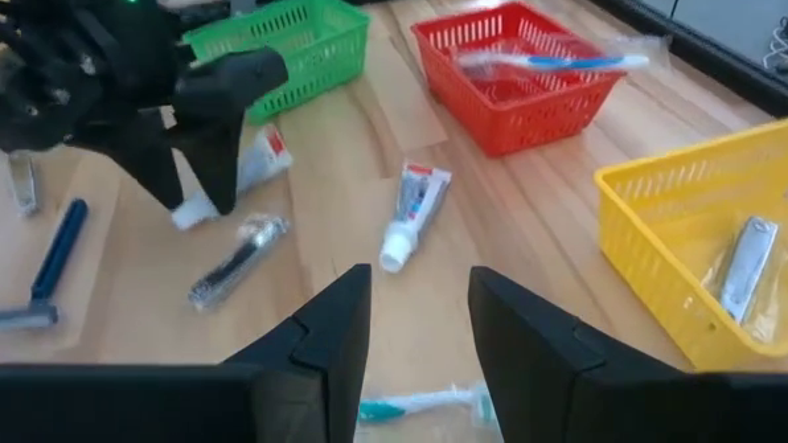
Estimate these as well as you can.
If your gaze crosses the photo side to side and lands on the red-and-white tube earlier than the nail clipper, which edge is it heading toward, right or left? Return JSON.
Answer: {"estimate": "right"}
After rotating the picture half a turn, is the nail clipper on the right or left of the red-and-white tube? Return JSON.
Answer: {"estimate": "left"}
